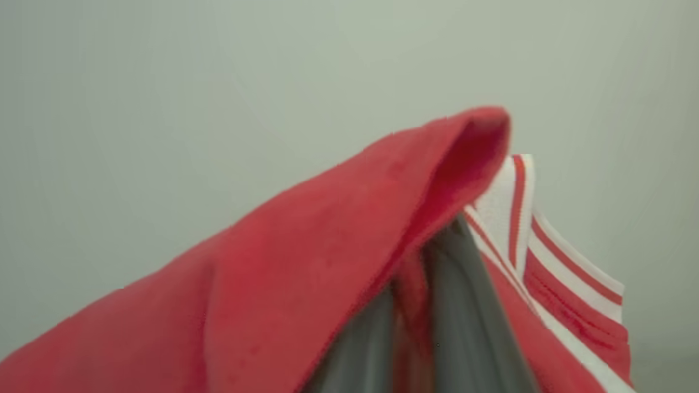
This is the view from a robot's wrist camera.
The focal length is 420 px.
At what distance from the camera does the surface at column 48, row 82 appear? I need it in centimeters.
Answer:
Approximately 74 centimeters.
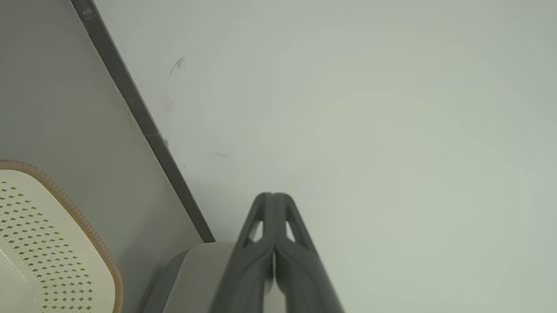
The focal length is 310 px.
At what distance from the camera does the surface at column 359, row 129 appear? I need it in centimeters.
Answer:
Approximately 50 centimeters.
